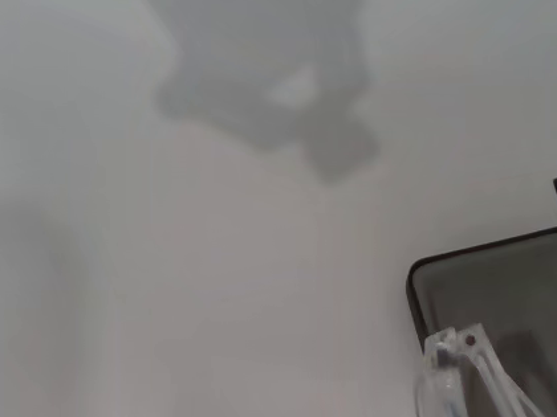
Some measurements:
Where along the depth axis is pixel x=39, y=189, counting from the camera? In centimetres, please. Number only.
33.2
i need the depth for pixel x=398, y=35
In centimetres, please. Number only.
34.6
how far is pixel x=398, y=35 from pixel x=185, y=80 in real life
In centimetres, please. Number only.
9.5
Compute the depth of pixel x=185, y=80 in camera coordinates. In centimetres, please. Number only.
35.3
